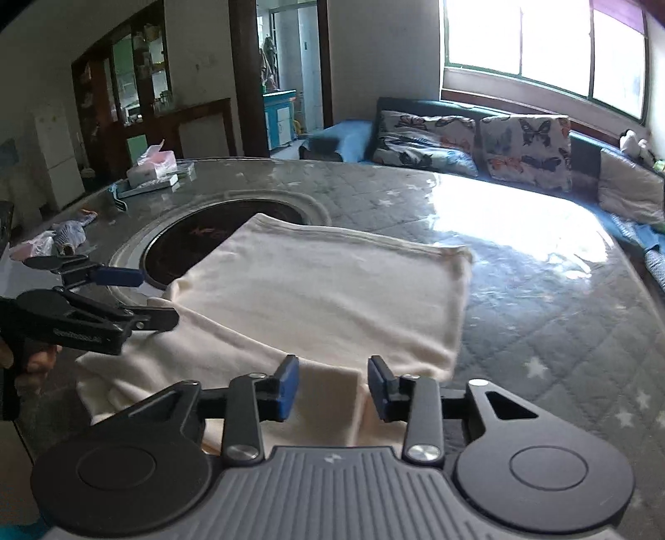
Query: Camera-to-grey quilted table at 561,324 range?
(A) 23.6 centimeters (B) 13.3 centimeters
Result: A
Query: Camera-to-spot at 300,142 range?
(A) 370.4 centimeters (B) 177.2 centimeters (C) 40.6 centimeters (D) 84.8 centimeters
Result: A
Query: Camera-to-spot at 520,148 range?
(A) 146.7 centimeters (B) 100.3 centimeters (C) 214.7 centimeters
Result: A
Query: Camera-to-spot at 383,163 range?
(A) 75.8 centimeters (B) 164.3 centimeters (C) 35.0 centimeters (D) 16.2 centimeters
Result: B
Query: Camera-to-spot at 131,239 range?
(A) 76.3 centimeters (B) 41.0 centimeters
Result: B
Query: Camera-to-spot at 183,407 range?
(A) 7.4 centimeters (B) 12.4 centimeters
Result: A
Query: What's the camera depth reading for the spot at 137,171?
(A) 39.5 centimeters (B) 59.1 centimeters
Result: B
